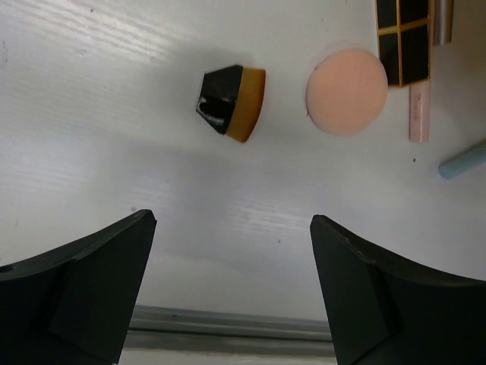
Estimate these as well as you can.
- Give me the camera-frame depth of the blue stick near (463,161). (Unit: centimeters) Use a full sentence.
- Relative to the camera, the blue stick near (463,161) sits at a depth of 24.9 centimeters.
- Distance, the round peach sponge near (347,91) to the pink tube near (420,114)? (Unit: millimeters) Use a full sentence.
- Measured point to point, the round peach sponge near (347,91) and the pink tube near (420,114) are 65 millimeters apart.
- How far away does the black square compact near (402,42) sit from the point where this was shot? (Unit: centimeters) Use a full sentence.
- Measured from the camera, the black square compact near (402,42) is 18.8 centimeters away.
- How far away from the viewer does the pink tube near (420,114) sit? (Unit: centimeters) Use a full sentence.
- Along the camera's viewing axis, the pink tube near (420,114) is 22.2 centimeters out.
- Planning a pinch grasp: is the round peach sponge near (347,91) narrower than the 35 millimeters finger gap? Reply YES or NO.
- NO
